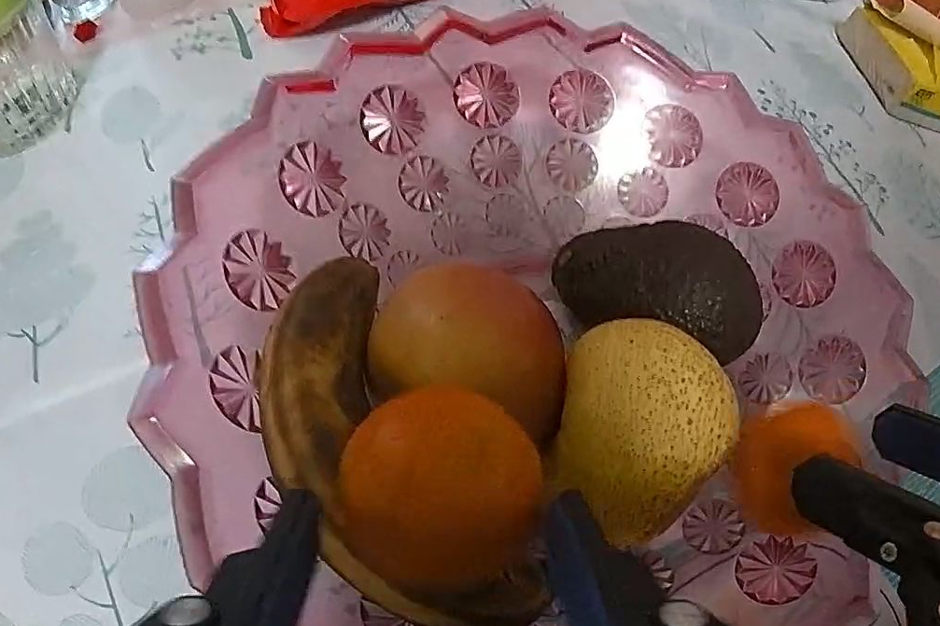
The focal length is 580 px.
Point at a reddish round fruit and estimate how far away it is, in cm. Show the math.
Location: (468, 344)
Endpoints: (377, 318), (564, 370)
Apparent size = √((564 − 377)² + (370 − 318)²) = 194 px
True size ≈ 5.5 cm
Depth = focal length × true size ÷ apparent size = 580 × 5.5 ÷ 194 = 16.4 cm
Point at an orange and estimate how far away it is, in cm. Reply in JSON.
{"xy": [440, 484], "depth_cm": 11.5}
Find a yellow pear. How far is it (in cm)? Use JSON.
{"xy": [645, 419], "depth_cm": 14.3}
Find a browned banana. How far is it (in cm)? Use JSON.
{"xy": [309, 372], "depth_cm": 15.4}
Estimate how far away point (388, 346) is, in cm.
15.7
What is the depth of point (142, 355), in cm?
22.1
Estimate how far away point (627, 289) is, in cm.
19.0
